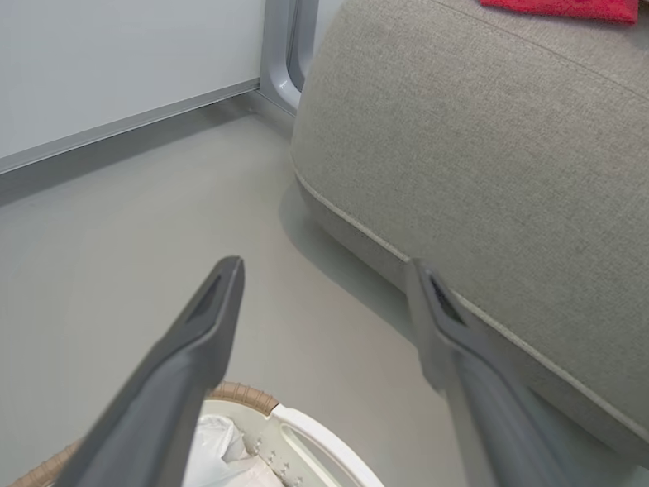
1. For the log: distance between point (307, 143) and point (293, 71), in centimetres?
~33.3cm
2. Estimate the distance between the camera and point (251, 326). Give it in centimetres.
~44.8cm
3. From where this photo was taken, how far away is point (344, 466), in centimetres?
~22.7cm
4. whether point (333, 124) is farther from the viewer than point (293, 71)
nope
5. I need to know if point (307, 143) is closer than 90cm to the camera.
yep
6. Need depth of point (95, 317) from the camera. Give it in centimetres.
~41.5cm
